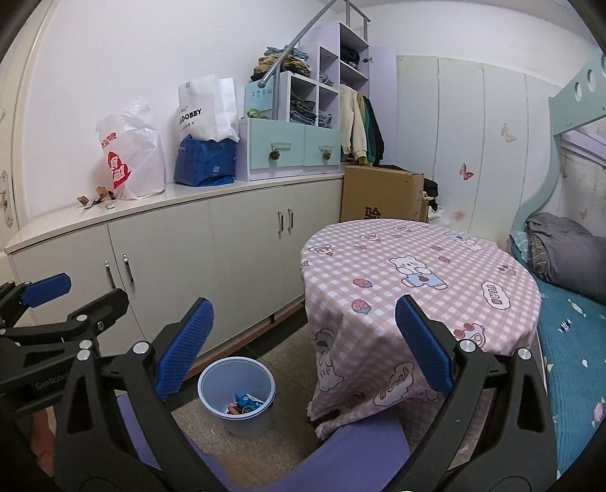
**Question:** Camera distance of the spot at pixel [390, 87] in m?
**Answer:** 1.580 metres

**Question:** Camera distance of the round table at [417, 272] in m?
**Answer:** 0.401 metres

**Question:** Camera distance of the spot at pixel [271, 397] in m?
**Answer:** 0.553 metres

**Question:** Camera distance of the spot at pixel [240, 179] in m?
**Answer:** 1.060 metres

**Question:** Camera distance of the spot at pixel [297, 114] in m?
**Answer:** 1.156 metres

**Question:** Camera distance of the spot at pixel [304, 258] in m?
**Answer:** 0.452 metres

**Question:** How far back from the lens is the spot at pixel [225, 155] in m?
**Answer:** 0.943 metres

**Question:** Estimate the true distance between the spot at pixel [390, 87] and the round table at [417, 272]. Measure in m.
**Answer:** 1.819 metres

